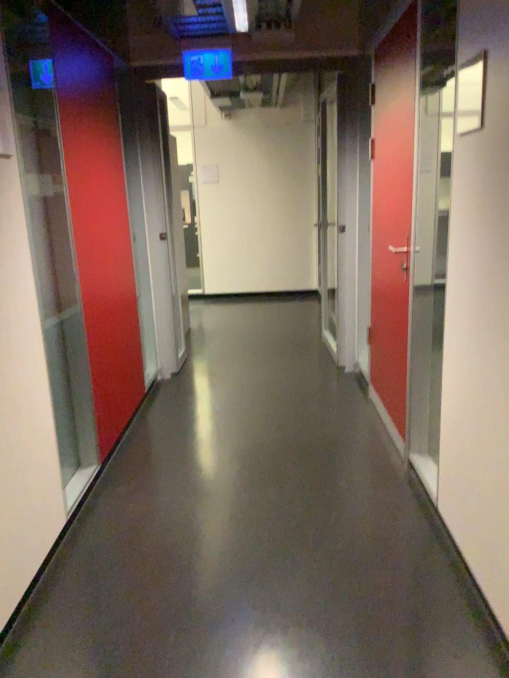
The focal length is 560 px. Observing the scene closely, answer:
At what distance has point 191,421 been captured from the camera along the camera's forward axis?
3.45m

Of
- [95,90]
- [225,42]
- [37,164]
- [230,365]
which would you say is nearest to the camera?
[37,164]

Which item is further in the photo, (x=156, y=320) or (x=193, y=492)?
(x=156, y=320)

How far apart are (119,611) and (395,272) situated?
2042 mm

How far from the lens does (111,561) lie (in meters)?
2.14

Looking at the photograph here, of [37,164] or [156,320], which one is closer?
[37,164]

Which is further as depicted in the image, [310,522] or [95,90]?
[95,90]

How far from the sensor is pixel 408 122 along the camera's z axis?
2623 mm

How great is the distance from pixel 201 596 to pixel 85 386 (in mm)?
1151

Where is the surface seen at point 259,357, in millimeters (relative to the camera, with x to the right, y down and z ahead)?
(54, 218, 4727)

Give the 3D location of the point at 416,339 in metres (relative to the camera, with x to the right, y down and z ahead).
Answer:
(0.73, 0.03, 2.54)

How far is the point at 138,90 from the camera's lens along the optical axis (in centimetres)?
382

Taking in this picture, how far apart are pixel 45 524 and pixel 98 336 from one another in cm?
103

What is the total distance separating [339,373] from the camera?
13.8 ft

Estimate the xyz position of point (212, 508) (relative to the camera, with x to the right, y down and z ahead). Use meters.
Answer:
(-0.18, 0.77, 2.46)

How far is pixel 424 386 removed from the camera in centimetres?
256

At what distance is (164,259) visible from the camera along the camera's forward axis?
4434mm

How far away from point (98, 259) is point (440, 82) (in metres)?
1.78

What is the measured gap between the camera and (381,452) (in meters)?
2.92

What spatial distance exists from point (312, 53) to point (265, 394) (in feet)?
7.49

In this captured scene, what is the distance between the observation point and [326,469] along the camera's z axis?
9.14ft

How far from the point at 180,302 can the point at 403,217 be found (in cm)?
255

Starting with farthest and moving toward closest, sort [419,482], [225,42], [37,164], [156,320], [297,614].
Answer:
[156,320]
[225,42]
[419,482]
[37,164]
[297,614]
